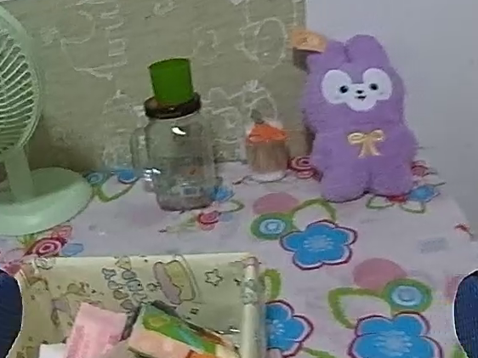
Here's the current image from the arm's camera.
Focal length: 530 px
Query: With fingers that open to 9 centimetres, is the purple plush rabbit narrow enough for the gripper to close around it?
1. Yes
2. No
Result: 2
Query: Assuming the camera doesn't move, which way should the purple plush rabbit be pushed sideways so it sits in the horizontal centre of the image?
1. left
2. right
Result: 1
